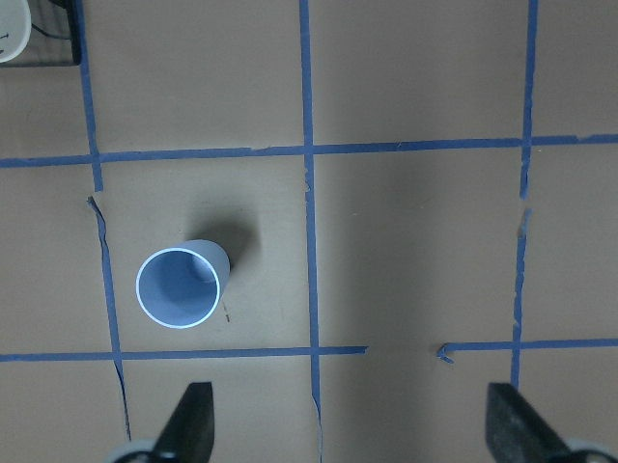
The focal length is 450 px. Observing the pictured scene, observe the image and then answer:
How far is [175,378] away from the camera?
552 mm

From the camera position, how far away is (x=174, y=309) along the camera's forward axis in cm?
45.8

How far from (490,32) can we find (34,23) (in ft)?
1.585

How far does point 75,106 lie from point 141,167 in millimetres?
97

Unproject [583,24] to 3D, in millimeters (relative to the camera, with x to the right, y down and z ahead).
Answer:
(290, -223, 474)

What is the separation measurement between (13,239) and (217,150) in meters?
0.266

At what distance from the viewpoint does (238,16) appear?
47.9 cm

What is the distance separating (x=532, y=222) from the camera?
511 mm

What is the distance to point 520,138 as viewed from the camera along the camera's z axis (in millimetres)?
495

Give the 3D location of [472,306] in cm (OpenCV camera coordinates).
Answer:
(19.0, 8.6, 52.9)

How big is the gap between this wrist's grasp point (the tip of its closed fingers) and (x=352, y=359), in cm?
39.7

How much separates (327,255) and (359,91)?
18.7cm

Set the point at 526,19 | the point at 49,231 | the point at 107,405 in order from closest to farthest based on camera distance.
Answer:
1. the point at 526,19
2. the point at 49,231
3. the point at 107,405

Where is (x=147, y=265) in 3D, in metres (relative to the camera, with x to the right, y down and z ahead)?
(-0.155, 0.031, 0.422)

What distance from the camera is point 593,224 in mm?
510

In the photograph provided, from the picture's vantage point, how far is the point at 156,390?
555 millimetres

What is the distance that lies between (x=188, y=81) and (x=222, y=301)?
9.98 inches

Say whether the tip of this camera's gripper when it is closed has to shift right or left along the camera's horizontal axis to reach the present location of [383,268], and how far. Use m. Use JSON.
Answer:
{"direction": "right", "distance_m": 0.072}

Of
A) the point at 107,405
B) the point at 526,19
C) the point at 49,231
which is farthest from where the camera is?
the point at 107,405

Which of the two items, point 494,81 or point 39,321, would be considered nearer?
point 494,81

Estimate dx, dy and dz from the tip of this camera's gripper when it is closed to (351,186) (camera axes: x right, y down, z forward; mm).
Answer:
(33, -110, 347)

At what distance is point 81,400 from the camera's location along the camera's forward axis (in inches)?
21.99

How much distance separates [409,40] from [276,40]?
0.469 ft

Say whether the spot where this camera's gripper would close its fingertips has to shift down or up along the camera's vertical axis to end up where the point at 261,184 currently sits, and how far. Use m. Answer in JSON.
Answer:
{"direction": "up", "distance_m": 0.113}

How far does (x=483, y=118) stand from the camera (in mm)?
492

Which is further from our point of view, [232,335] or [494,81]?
[232,335]
